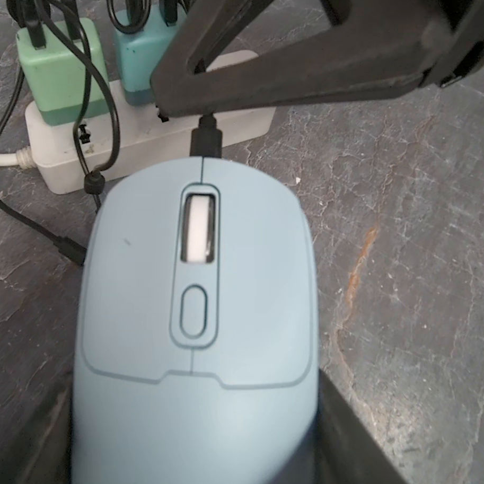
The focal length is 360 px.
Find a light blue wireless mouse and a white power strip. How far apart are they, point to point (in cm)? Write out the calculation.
Light blue wireless mouse: pixel (194, 369), depth ≈ 7.6 cm
White power strip: pixel (156, 141), depth ≈ 21.4 cm
Difference across the image ≈ 6.9 cm
Depth difference = 21.4 - 7.6 = 13.8 cm
Total distance = sqrt(difference across the image^2 + depth difference^2) = sqrt(6.9^2 + 13.8^2) = 15.4 cm
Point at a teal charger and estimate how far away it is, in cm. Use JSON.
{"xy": [138, 49], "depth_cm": 18.2}
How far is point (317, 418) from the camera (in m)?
0.08
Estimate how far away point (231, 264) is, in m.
0.08
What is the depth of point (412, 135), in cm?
26.1
